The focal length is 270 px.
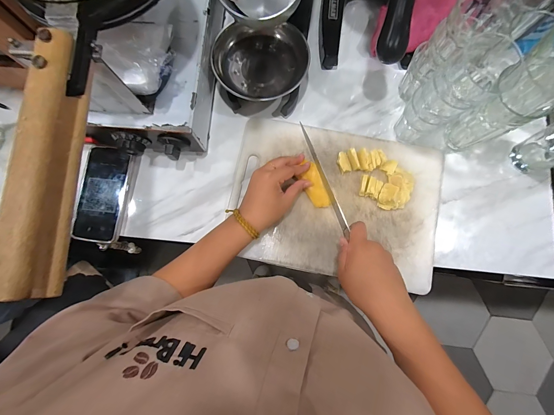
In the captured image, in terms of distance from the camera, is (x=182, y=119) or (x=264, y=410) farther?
(x=182, y=119)

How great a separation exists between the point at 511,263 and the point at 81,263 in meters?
1.056

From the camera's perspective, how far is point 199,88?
423 millimetres

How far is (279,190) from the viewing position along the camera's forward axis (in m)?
0.407

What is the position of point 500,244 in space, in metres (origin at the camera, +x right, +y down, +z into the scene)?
(0.369, 0.061, 0.445)

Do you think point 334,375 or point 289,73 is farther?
point 289,73

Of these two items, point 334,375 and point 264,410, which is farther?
point 334,375

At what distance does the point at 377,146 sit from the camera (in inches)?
18.66

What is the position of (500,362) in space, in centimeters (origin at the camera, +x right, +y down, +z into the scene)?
(107.7, 74.6, 129.9)

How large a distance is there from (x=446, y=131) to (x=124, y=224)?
59.0 cm

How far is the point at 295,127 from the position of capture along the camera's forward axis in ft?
1.606

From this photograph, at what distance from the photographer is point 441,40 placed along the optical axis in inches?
14.71

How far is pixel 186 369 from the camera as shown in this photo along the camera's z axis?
214 mm

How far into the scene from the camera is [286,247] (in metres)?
0.444

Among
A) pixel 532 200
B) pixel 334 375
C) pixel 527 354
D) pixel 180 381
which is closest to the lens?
pixel 180 381

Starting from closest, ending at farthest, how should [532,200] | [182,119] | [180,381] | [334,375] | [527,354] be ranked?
[180,381], [334,375], [182,119], [532,200], [527,354]

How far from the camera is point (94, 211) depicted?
1.498ft

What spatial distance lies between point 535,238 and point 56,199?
2.195 ft

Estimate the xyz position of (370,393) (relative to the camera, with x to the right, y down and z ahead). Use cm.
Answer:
(7.9, 15.7, 22.8)

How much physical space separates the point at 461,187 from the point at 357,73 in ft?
0.917

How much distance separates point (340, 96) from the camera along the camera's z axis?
0.501m

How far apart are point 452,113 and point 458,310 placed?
1.322 metres

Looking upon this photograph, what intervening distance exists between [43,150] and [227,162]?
28.2 centimetres
